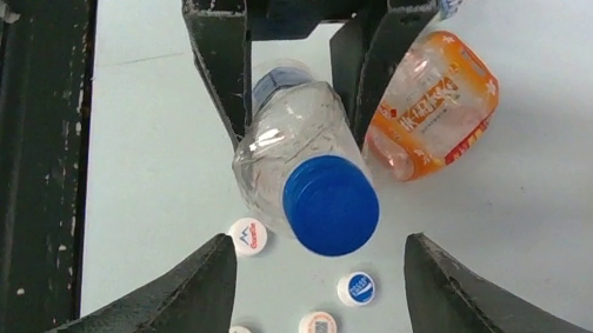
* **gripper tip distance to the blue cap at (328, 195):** 1.6 centimeters
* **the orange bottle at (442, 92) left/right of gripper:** Right
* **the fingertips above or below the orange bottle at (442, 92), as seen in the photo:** Below
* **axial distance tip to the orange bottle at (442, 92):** 30.2 centimeters
